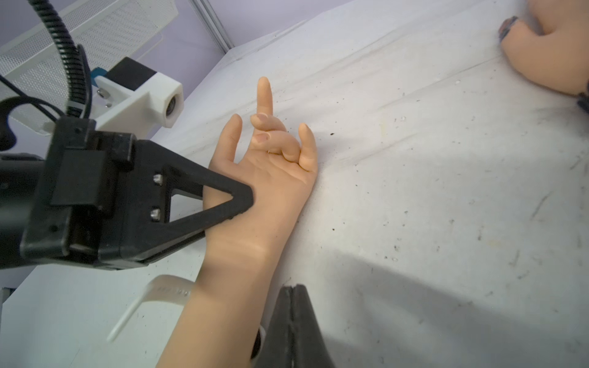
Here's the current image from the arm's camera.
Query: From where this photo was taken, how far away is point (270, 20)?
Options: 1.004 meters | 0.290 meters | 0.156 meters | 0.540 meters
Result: 0.540 meters
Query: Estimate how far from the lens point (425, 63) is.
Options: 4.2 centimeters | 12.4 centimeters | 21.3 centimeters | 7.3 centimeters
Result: 21.3 centimeters
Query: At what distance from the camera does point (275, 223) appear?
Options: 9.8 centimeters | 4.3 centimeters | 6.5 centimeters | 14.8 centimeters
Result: 14.8 centimeters
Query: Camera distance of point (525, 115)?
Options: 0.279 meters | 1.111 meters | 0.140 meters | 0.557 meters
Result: 0.140 meters
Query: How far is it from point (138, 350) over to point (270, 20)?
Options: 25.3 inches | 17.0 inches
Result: 25.3 inches
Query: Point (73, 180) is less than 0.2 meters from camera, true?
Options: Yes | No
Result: Yes
